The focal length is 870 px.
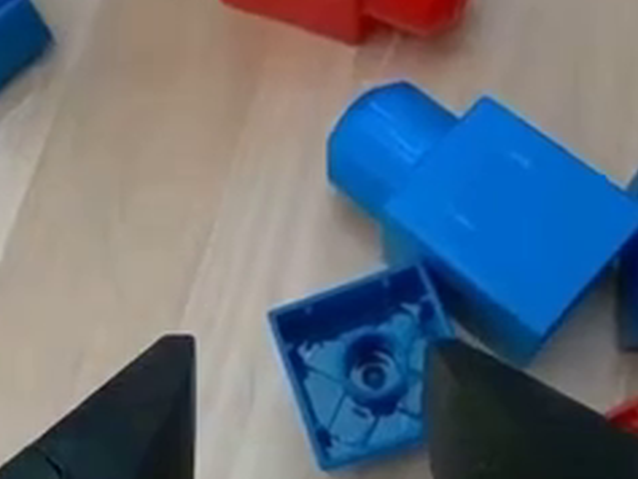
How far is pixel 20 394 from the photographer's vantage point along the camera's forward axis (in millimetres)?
190

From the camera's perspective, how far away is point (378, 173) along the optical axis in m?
0.175

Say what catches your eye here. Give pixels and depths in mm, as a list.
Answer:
- small blue block (359,364): 175 mm

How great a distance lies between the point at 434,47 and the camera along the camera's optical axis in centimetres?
21.0

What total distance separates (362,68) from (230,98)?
0.106 feet

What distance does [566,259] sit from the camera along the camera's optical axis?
0.525ft

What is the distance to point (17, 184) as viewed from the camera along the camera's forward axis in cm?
20.6

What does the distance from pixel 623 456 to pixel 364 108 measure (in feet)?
0.374

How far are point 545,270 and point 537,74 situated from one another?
0.211ft

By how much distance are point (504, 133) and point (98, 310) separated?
9.6cm

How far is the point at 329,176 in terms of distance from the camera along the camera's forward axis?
18.5 cm

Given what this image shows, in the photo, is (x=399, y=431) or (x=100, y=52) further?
(x=100, y=52)

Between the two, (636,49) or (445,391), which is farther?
(636,49)

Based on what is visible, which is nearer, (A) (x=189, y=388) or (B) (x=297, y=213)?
(A) (x=189, y=388)

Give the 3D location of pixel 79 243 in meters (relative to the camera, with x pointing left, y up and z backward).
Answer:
(0.057, -0.001, -0.200)

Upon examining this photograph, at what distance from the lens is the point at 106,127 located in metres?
0.209

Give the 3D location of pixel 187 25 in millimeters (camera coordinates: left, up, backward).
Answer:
(34, 54, -217)

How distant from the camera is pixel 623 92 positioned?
203 millimetres
